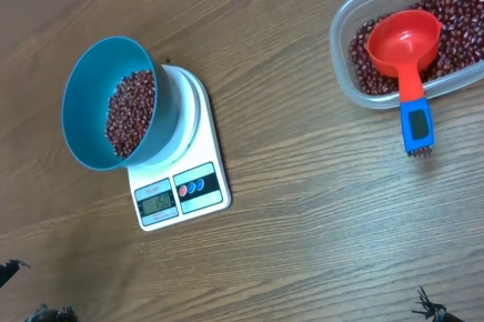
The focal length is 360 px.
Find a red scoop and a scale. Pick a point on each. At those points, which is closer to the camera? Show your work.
Red scoop: at (402, 44), depth ≈ 35.4 cm
Scale: at (180, 190), depth ≈ 49.1 cm
Compare the depths: 35.4 < 49.1
Closer to the camera: red scoop
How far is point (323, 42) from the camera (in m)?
0.431
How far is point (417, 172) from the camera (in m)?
0.377
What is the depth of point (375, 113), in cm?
39.9
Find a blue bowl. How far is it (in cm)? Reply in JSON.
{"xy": [116, 57], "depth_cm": 48.0}
